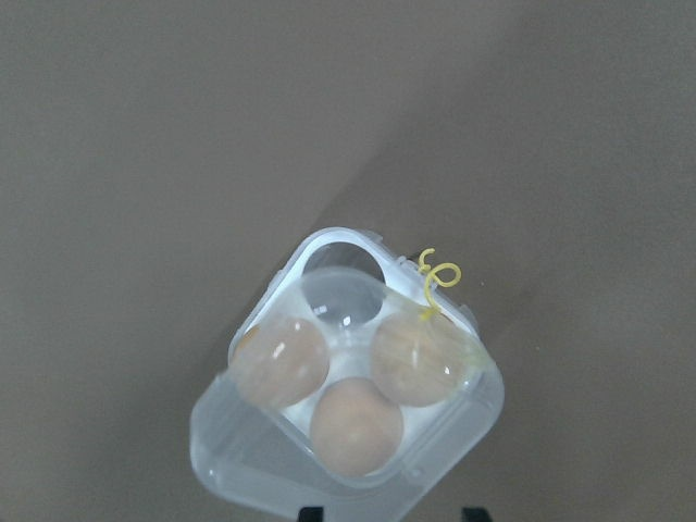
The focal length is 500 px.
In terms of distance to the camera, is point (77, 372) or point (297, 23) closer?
point (297, 23)

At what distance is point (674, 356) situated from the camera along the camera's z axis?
256 mm

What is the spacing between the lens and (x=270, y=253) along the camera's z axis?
0.308 metres

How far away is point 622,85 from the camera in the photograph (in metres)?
0.247

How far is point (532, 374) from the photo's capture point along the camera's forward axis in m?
0.276

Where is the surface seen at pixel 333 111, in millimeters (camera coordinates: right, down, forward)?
(-7, -84, 285)

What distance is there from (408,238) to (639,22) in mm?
154

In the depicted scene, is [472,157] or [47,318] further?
[47,318]

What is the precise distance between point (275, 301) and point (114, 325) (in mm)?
139

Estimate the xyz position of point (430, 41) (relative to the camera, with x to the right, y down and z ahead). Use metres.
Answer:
(0.044, -0.116, 0.266)

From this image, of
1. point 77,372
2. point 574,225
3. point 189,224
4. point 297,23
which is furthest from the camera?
point 77,372

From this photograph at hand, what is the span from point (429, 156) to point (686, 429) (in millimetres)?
195

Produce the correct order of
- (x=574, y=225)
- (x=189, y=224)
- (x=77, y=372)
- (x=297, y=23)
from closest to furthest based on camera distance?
(x=574, y=225)
(x=297, y=23)
(x=189, y=224)
(x=77, y=372)

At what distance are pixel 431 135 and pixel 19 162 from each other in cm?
28.0

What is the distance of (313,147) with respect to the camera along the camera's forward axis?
0.956ft

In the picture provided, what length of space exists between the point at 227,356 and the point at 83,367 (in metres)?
0.117

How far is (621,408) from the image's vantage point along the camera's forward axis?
0.872ft

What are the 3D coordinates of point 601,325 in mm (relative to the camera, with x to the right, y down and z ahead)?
(134, 34, 263)

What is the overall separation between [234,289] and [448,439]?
15.5cm

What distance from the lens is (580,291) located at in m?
0.264

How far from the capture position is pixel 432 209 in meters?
0.278

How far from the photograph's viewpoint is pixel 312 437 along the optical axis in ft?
0.842
